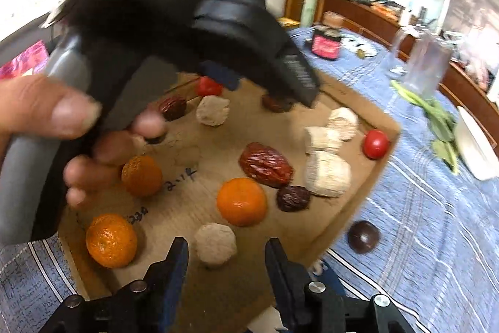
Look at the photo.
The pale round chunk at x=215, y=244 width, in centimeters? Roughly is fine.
about 3 centimeters
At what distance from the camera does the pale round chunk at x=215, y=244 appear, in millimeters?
about 135 millimeters
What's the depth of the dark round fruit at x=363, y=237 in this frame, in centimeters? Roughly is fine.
about 14 centimeters
